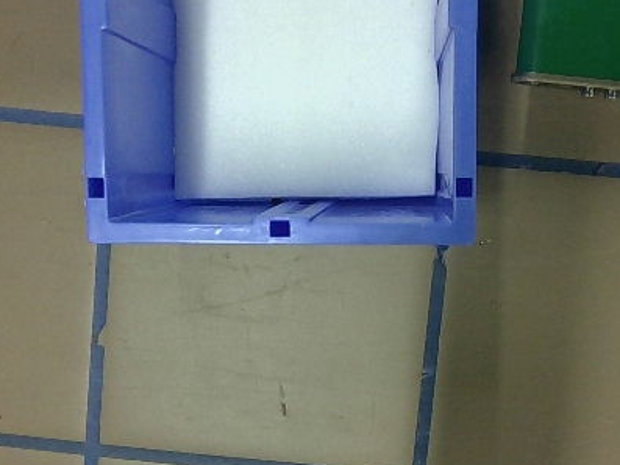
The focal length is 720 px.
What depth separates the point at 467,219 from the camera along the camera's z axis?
376 millimetres

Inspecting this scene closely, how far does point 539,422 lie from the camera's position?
50.8 centimetres

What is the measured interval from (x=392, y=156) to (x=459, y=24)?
0.121 m

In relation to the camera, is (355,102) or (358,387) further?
(358,387)

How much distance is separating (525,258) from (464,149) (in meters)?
0.154

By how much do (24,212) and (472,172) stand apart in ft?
1.091

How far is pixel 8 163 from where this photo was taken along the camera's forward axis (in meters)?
0.536

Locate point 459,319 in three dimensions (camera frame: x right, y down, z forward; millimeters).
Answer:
(107, 62, 506)

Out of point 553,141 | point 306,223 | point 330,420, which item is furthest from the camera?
point 330,420

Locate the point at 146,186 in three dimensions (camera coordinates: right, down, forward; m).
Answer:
(-0.096, -0.027, 0.440)

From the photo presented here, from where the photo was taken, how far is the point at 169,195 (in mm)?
476

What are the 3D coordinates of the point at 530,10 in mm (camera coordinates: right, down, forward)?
(128, -130, 412)

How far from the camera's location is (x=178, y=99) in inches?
18.87

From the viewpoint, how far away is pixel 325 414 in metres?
0.528

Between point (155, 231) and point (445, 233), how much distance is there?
0.155 metres

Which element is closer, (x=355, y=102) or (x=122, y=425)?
(x=355, y=102)

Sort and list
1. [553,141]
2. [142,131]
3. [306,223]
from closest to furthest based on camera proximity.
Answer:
[306,223]
[142,131]
[553,141]

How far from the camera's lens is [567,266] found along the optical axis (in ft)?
1.614

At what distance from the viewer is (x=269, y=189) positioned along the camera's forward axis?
48.1 cm

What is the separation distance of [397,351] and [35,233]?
27.3 cm

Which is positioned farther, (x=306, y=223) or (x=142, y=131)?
(x=142, y=131)

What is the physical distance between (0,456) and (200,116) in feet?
0.995

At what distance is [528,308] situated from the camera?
1.637 feet
